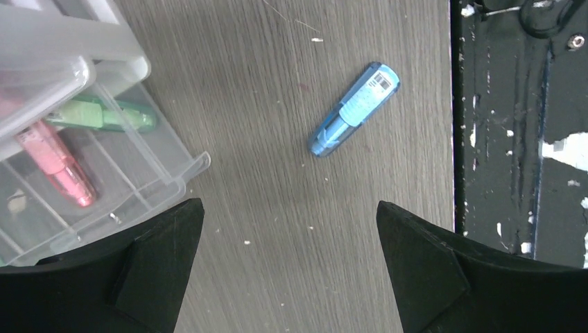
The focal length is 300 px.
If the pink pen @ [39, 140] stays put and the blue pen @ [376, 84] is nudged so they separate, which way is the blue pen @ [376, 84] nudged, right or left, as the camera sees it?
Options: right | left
right
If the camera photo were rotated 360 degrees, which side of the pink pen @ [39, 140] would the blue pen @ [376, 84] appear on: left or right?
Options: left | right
right
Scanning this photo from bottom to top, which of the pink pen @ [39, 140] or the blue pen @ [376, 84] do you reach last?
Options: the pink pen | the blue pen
the blue pen
